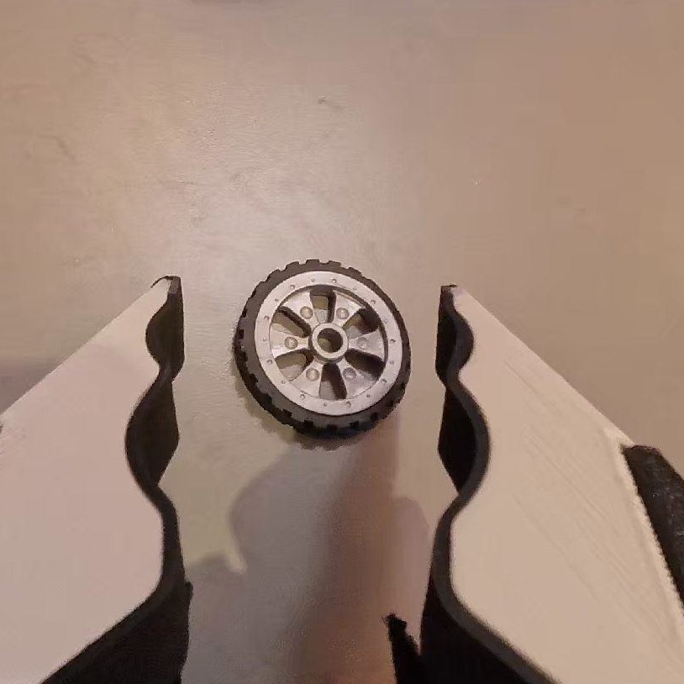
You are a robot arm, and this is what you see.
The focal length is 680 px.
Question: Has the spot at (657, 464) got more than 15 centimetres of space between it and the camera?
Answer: no

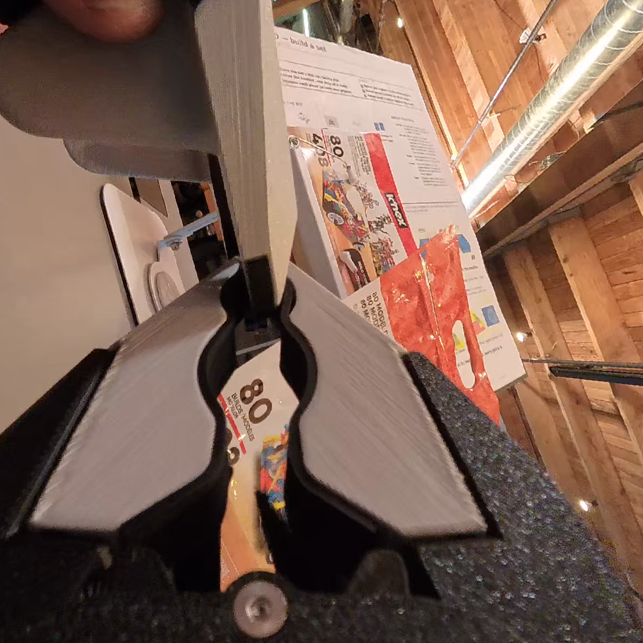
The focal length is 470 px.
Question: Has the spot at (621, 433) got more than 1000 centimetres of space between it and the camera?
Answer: no

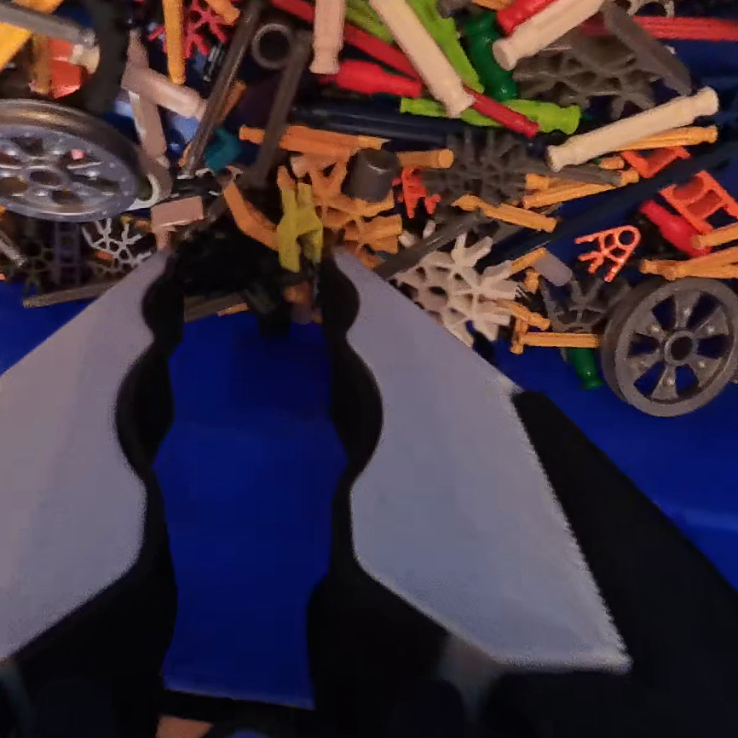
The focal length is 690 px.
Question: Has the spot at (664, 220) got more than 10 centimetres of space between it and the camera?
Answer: yes

